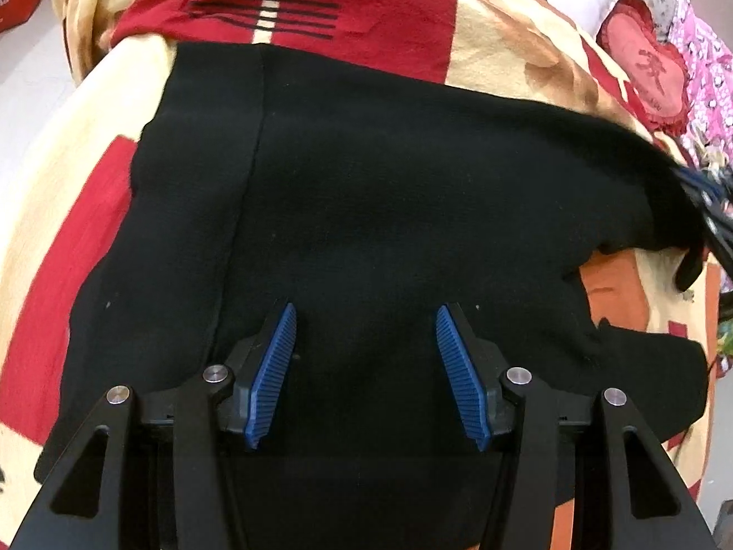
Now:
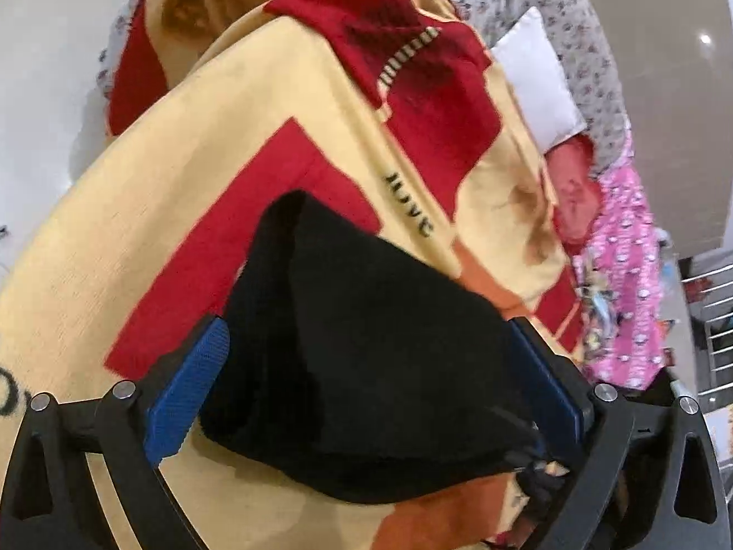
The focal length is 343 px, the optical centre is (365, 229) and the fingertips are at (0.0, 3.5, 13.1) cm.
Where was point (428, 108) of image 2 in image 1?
[340, 26]
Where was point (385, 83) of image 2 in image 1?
[267, 30]
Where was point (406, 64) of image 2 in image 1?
out of view
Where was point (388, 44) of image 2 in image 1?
out of view
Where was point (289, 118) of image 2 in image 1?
[114, 139]
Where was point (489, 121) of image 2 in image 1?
out of view
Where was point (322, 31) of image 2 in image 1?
[152, 28]
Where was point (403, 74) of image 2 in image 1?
[286, 8]
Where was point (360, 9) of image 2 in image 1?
out of view
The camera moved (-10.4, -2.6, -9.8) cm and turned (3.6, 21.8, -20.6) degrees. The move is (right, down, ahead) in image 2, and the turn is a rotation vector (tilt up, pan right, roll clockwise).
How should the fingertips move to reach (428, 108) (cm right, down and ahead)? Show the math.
Match in image 1: (340, 26)
Lens distortion: significant, but it mostly cancels in the depth
With the camera's turn undone = (340, 26) rotated by (-3.6, -21.8, 20.6) degrees = (280, 23)
Parallax in x = 280 - 428 = -148 px
Pixels from centre = 280 - 365 = -85 px
Depth = (focal length × move right - pixels from centre × move ahead) / parallax = (343 × (-10.4) - (-85) × (-9.8)) / (-148) = (-3567.2 - 833) / (-148) = -4400.2 / (-148) = 29.7 cm
Right of the camera ≈ 5.8 cm
Down from the camera ≈ -11.1 cm
Offset = (right, down, depth) - fingertips = (5.8, -11.1, 29.7) - (0.0, 3.5, 13.1) = (5.8, -14.6, 16.6) cm
Would the fingertips close on that exact spot? no
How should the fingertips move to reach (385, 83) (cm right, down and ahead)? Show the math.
Match in image 1: (267, 30)
Lens distortion: significant, but it mostly cancels in the depth
With the camera's turn undone = (267, 30) rotated by (-3.6, -21.8, 20.6) degrees = (201, -19)
Parallax in x = 201 - 385 = -184 px
Pixels from centre = 201 - 365 = -164 px
Depth = (focal length × move right - pixels from centre × move ahead) / parallax = (343 × (-10.4) - (-164) × (-9.8)) / (-184) = (-3567.2 - 1607.2) / (-184) = -5174.4 / (-184) = 28.1 cm
Right of the camera ≈ 1.8 cm
Down from the camera ≈ -12.8 cm
Offset = (right, down, depth) - fingertips = (1.8, -12.8, 28.1) - (0.0, 3.5, 13.1) = (1.8, -16.3, 15.0) cm
Would the fingertips close on that exact spot? no
